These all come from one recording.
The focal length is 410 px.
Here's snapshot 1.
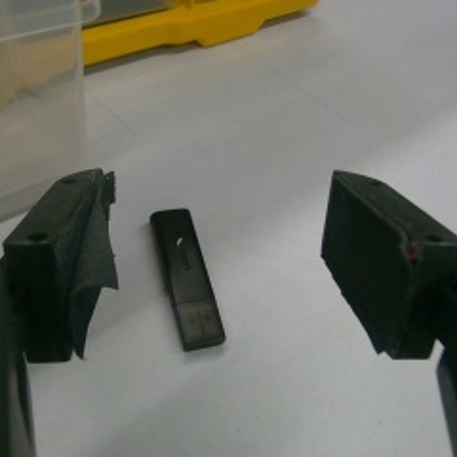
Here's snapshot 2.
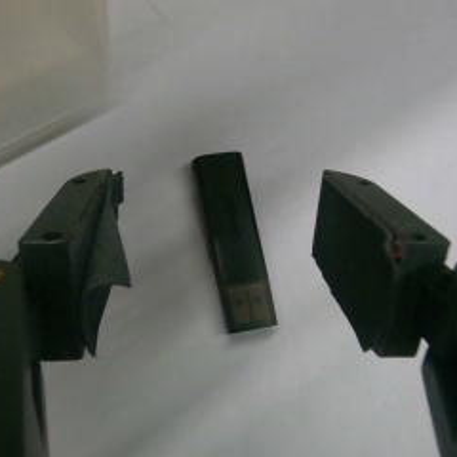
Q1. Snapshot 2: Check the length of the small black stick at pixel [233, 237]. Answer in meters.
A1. That's around 0.060 m.

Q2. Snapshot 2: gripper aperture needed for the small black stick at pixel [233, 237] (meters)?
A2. Maybe 0.017 m.

